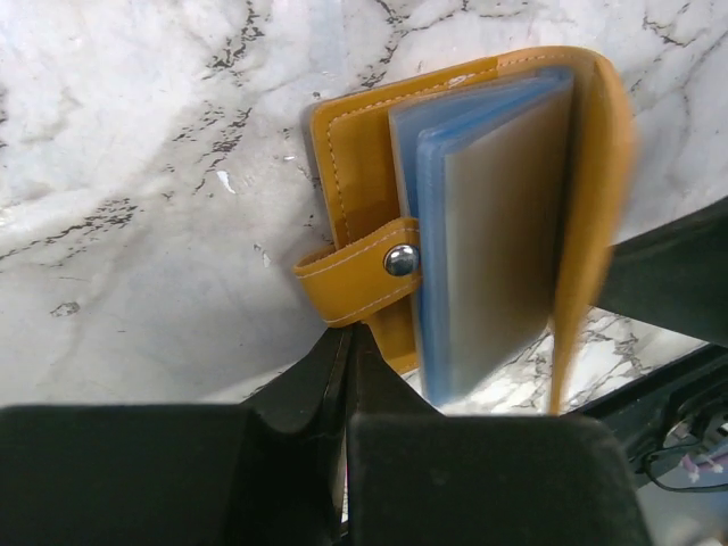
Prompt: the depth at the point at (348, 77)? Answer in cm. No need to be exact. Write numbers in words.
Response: Eleven centimetres

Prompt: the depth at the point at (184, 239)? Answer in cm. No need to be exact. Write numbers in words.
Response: Eleven centimetres

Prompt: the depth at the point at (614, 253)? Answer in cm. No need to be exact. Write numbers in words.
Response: Thirteen centimetres

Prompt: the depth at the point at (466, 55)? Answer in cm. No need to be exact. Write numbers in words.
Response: Twelve centimetres

